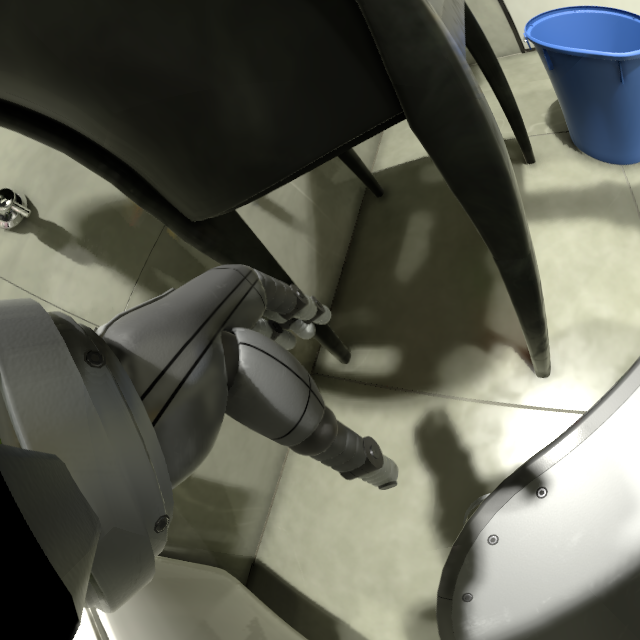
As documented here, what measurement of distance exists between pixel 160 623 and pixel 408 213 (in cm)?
86.5

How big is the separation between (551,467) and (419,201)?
645 millimetres

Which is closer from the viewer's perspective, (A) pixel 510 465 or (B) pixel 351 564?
(A) pixel 510 465

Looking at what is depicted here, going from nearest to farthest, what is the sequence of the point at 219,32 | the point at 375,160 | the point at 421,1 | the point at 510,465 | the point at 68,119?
the point at 421,1, the point at 219,32, the point at 68,119, the point at 510,465, the point at 375,160

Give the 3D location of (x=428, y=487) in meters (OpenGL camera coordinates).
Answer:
(0.170, -0.263, -0.409)

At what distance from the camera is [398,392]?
0.517m

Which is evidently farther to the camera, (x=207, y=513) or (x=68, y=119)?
(x=207, y=513)

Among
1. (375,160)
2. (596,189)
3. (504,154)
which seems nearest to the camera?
(504,154)

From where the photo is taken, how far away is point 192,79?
5.56 inches

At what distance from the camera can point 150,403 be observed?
0.162ft

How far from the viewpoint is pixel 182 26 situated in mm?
106

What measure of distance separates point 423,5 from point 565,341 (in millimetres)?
457

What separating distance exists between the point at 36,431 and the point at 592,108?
0.673 meters

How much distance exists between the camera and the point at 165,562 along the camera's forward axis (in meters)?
0.347

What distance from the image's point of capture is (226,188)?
0.759 ft

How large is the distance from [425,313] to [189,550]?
0.653 metres

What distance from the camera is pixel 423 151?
721 millimetres

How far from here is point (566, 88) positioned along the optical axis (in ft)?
0.966

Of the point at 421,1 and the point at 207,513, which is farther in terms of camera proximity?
the point at 207,513

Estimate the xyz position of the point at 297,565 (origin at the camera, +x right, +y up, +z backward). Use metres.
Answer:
(-0.046, -0.498, -0.479)

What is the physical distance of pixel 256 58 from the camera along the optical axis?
12.8 cm

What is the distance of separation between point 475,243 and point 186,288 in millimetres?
571

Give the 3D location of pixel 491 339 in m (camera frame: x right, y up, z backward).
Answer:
(0.277, -0.032, -0.441)
